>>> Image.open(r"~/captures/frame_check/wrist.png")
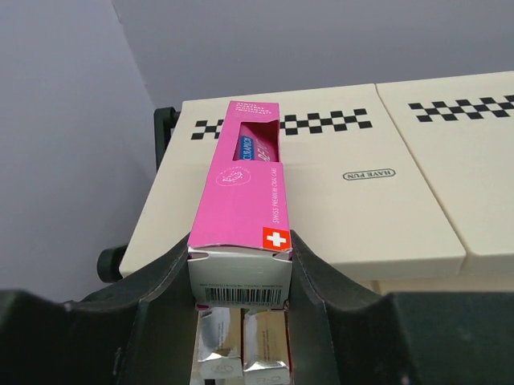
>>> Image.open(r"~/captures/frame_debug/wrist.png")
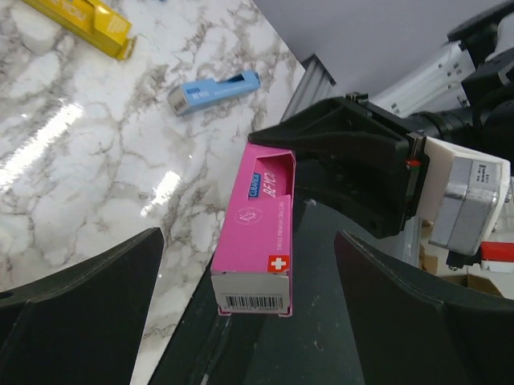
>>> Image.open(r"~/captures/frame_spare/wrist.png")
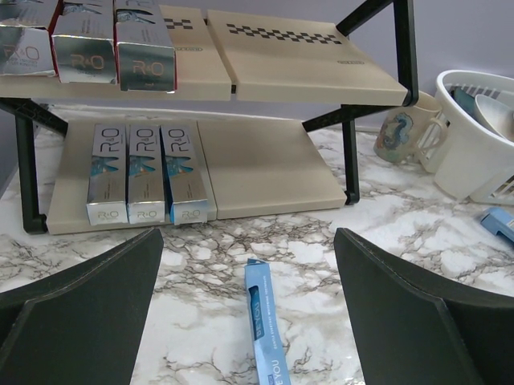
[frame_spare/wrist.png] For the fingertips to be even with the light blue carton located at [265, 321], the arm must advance four centimetres.
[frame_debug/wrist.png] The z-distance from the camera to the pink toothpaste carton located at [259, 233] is sixteen centimetres.
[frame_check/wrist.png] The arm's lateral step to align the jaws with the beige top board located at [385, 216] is ten centimetres right.
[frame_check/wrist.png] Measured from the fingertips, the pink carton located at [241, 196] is two centimetres away.
